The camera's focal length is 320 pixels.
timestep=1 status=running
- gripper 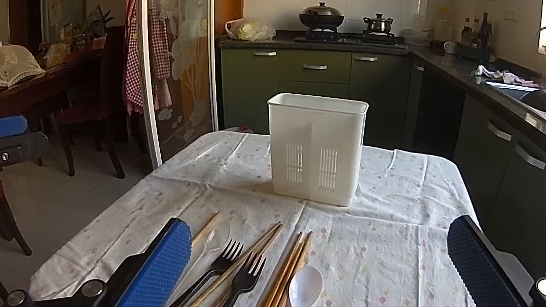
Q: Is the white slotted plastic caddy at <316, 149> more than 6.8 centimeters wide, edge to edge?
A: Yes
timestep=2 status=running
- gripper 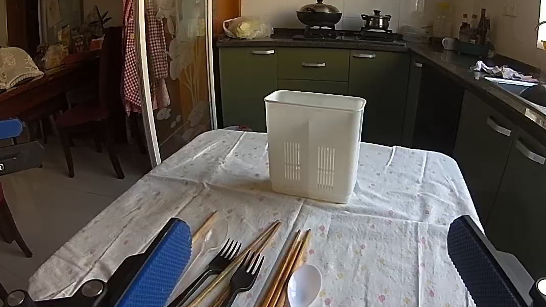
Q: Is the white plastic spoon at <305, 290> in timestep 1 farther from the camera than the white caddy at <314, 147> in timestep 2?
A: No
